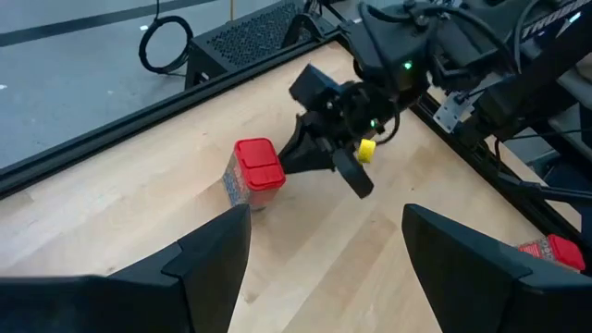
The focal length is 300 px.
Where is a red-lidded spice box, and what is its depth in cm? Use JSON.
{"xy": [253, 177], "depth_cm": 31.9}
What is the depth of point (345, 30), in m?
0.682
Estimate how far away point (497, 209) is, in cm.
61.0
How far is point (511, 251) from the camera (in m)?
0.069
